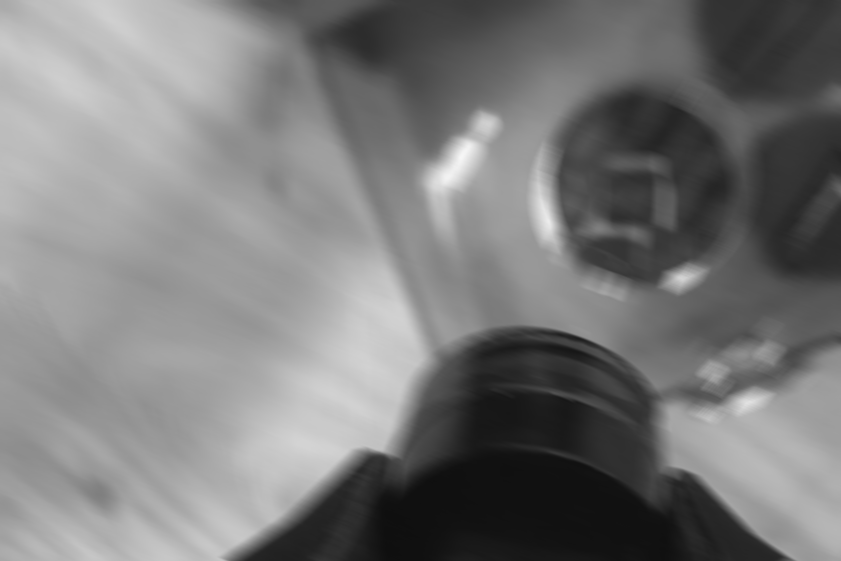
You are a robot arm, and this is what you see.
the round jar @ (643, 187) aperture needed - 6 cm
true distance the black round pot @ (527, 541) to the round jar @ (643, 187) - 12 cm
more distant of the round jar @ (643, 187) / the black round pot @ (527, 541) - the round jar
